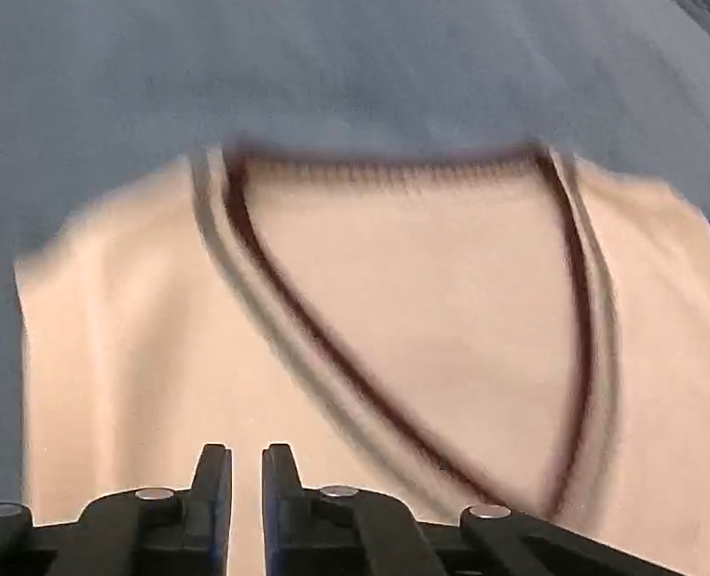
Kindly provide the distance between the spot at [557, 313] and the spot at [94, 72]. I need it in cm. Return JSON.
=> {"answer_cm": 23.5}
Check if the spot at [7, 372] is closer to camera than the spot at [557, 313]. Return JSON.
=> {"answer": true}
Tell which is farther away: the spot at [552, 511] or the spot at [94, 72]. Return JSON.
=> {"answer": "spot at [94, 72]"}
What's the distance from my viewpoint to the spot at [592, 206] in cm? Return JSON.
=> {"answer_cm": 33.1}
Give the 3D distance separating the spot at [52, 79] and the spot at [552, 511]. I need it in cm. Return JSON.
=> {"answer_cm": 27.9}
